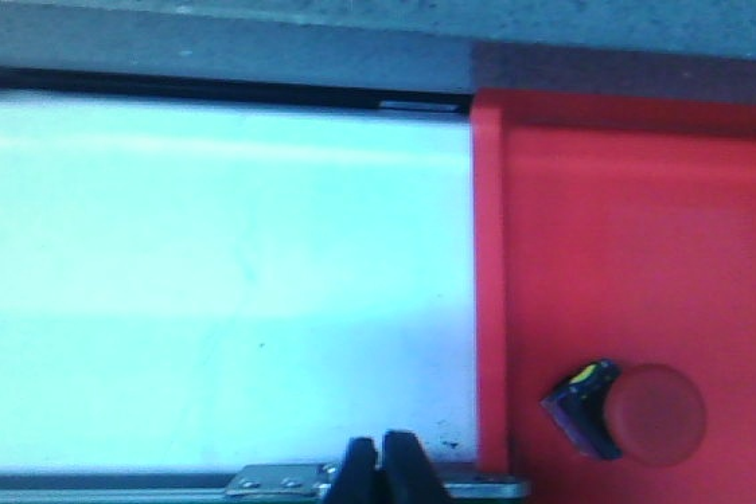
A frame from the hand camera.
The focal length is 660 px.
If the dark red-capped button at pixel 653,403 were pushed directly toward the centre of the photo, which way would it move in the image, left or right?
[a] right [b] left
b
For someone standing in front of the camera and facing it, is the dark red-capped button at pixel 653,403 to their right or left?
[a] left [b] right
a
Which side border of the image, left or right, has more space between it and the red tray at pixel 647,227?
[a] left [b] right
a
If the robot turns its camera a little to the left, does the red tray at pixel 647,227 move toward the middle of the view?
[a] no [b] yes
a
